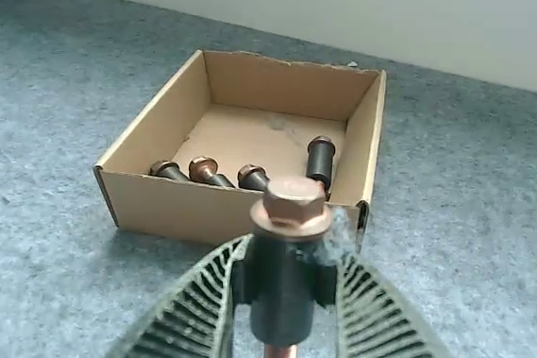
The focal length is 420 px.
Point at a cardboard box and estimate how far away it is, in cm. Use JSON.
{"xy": [238, 109], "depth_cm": 36.9}
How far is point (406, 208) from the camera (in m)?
0.29
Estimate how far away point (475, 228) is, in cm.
27.7
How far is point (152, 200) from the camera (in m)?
0.24
